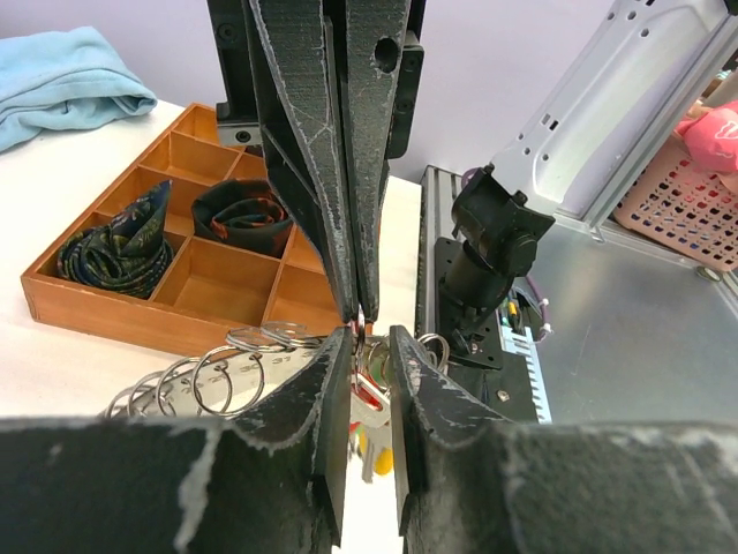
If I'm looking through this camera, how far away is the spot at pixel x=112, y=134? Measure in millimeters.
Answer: 554 mm
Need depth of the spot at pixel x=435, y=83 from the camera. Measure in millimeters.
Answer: 660 mm
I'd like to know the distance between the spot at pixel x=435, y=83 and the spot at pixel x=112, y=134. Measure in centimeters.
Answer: 44.2 cm
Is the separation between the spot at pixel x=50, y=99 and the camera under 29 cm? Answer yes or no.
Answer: no
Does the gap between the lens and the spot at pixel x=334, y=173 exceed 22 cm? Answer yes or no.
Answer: no
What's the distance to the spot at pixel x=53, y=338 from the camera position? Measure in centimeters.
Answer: 33.9 cm
